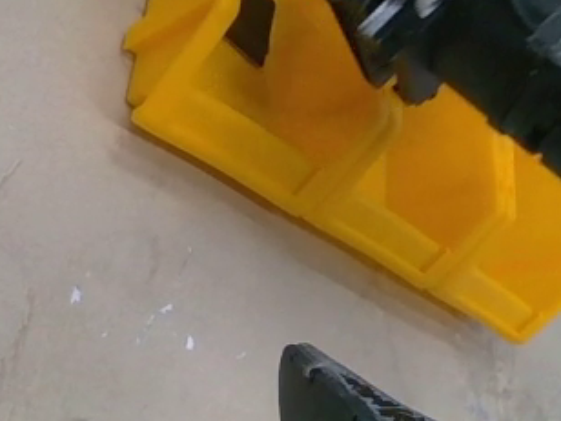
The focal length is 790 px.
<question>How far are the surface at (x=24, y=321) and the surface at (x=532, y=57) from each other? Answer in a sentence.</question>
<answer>It's about 21.7 cm.</answer>
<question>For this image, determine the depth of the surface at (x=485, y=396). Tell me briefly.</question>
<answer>Close to 59.2 cm.</answer>
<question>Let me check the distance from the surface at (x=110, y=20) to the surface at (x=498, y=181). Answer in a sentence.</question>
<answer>It comes to 24.9 cm.</answer>
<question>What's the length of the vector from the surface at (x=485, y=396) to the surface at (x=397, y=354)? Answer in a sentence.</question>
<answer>They're about 10.8 cm apart.</answer>
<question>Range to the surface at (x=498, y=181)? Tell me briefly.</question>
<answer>Estimated at 49.8 cm.</answer>
